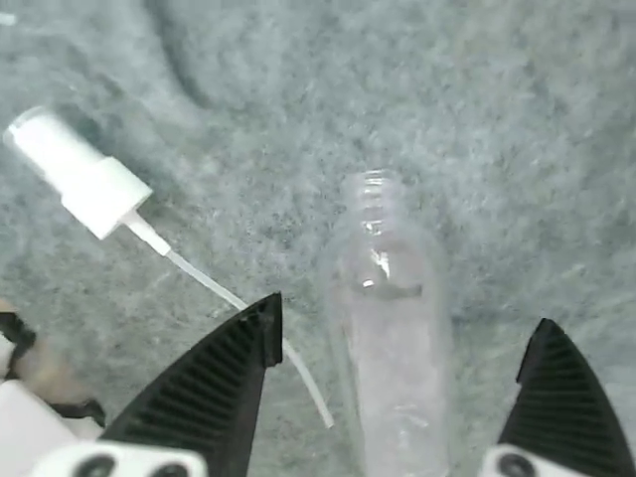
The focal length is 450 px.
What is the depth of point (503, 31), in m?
0.14
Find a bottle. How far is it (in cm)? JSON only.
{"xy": [383, 273], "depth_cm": 17.7}
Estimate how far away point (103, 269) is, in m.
0.18
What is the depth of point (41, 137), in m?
0.15
